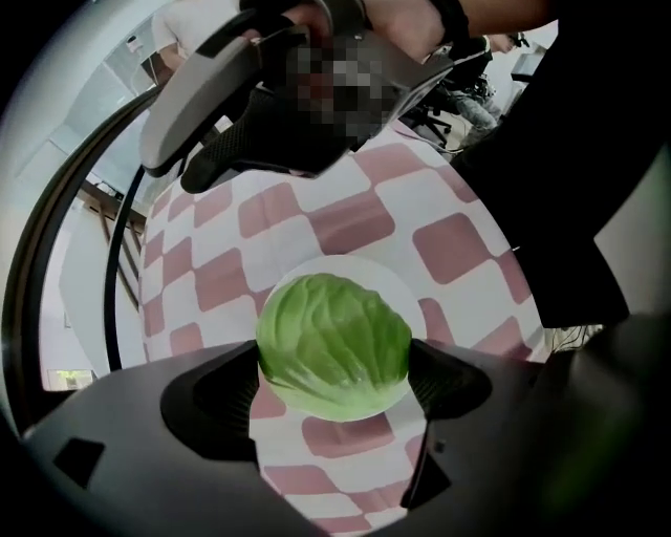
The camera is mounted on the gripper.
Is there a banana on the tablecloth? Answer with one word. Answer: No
distance from the green cabbage at pixel x=332, y=345 to the white dish at pixel x=394, y=288? Report lengths in cm. A rough figure will do. Answer: 8 cm
Camera-to-spot at x=333, y=339 range? Report lengths in cm. A rough figure will do. Answer: 8 cm
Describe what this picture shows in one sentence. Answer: A gripper's dark jaws are on either side of a round green cabbage on a white plate, on a pink and white checkered tablecloth, with another hand-held gripper above it.
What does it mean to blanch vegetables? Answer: Boil them briefly, then cool them in ice water.
What's the distance from my viewpoint to the green cabbage at pixel x=332, y=345? Report lengths in cm. A rough figure will do. Answer: 7 cm
